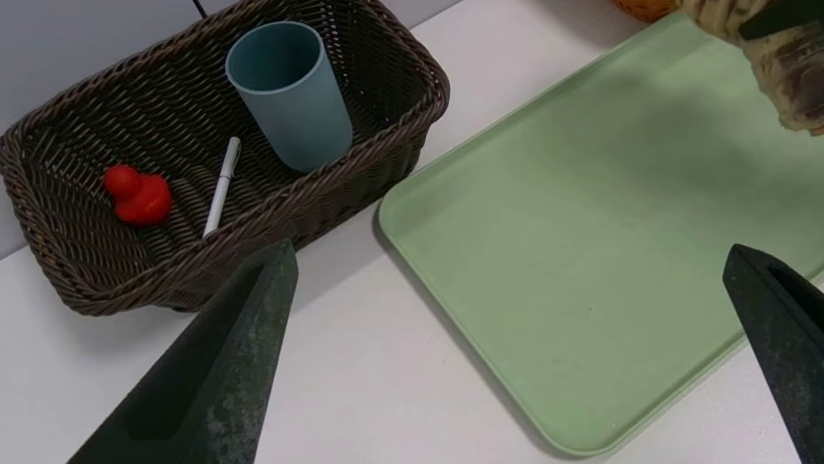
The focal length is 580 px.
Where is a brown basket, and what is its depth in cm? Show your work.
Location: (389, 147)
Edges: (35, 258), (410, 32)
Size in the image = √((410 − 35)² + (258 − 32)²) = 438 px
Physical size ≈ 30.2 cm
Distance = focal length × physical size / size in the image = 580 × 30.2 / 438 = 40.0 cm
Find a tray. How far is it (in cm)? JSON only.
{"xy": [612, 250], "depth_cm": 44.7}
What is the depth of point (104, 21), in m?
0.41
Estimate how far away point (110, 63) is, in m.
0.44
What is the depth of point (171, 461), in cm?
7.0
